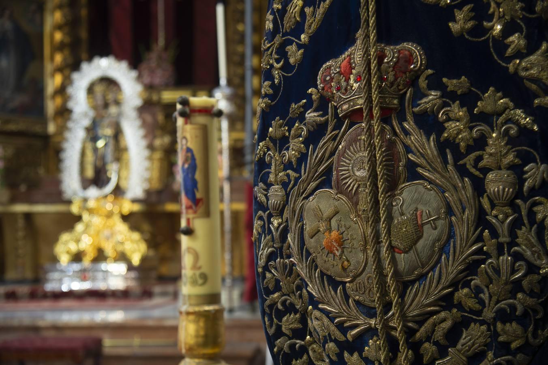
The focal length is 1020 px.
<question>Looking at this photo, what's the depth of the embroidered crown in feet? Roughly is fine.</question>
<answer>4 ft</answer>
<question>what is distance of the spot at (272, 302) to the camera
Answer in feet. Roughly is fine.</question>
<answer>4 ft</answer>
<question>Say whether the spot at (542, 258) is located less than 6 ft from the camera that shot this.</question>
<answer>yes</answer>
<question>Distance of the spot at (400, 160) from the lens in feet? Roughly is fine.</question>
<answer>4 ft</answer>
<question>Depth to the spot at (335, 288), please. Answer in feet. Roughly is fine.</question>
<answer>4 ft</answer>
